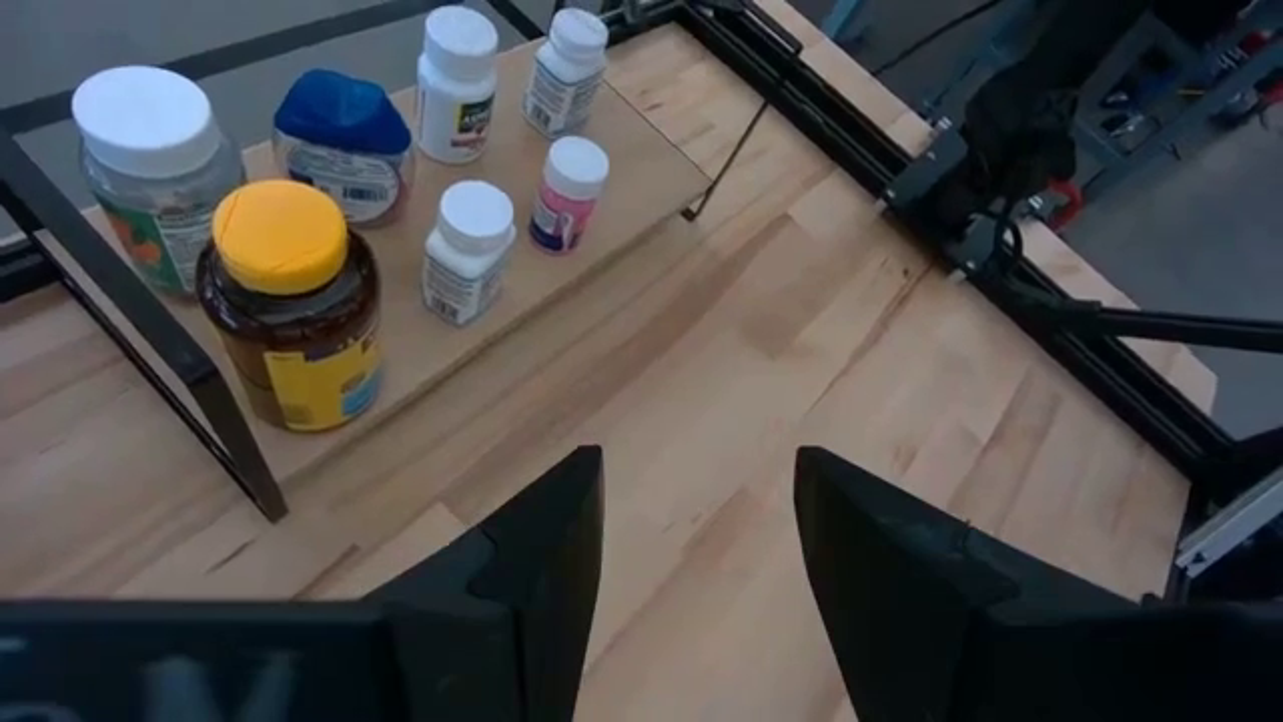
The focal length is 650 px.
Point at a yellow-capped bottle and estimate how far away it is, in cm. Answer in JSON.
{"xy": [287, 273], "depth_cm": 24.9}
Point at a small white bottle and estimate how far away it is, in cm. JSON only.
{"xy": [462, 37], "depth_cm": 39.7}
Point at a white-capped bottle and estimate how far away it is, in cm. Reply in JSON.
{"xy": [568, 71], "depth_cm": 46.5}
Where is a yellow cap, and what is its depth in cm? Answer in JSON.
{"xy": [277, 219], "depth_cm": 25.3}
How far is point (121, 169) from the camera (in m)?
0.277
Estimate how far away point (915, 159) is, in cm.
69.3
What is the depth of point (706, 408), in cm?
49.7
